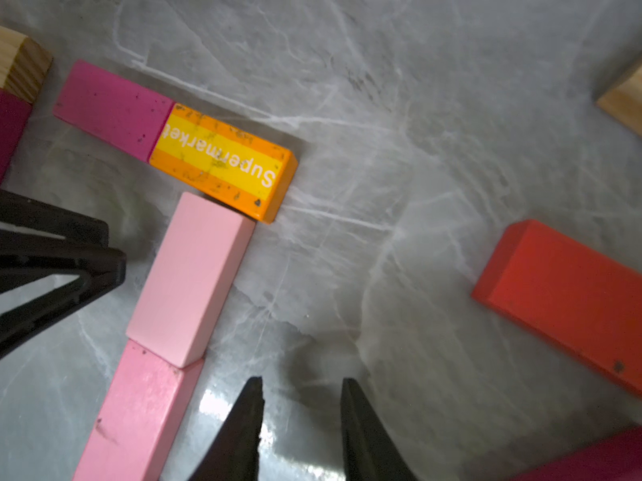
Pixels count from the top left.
The picture puts the red block at column 586, row 308 at a depth of 9 cm.
The pink block at column 141, row 412 lies at roughly 10 cm from the camera.
The depth of pixel column 458, row 171 is 11 cm.
The estimated distance from the red block at column 586, row 308 to the pink block at column 141, row 412 is 16 cm.
Depth comparison of pixel column 77, row 193 and pixel column 288, row 383: the farther is pixel column 77, row 193.
